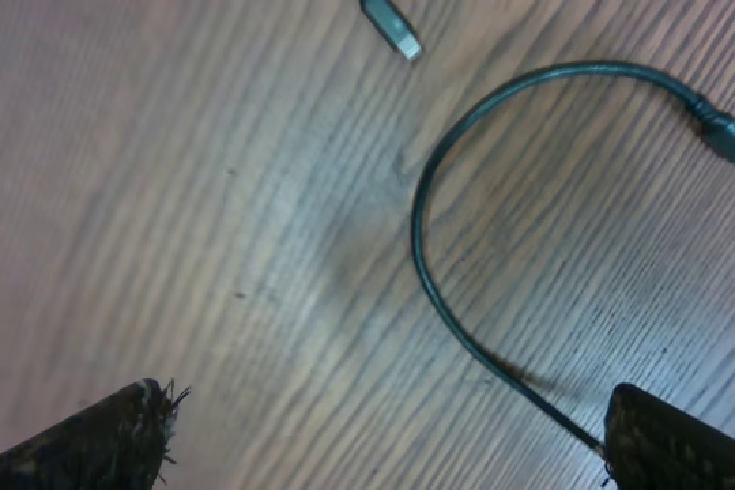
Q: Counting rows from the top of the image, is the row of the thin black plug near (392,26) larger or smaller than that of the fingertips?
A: smaller
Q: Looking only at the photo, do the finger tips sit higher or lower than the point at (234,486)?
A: higher
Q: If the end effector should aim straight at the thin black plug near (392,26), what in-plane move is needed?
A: 1 millimetre to the left; 77 millimetres up
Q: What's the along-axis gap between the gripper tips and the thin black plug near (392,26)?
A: ~123 millimetres
